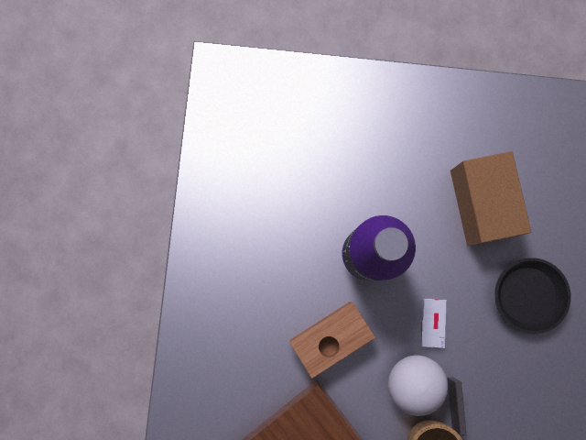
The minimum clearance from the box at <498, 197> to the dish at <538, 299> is 2.7 cm.
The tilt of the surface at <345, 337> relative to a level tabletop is 0 deg.
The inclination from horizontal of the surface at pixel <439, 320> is 0 deg.
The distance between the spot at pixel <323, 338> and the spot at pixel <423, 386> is 12.6 cm.
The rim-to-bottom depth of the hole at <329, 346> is 2.5 cm.
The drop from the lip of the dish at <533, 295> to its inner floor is 1.7 cm.
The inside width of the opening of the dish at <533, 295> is 8.1 cm.
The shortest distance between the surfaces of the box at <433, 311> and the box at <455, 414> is 3.5 cm.
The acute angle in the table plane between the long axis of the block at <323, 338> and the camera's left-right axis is 32 deg.
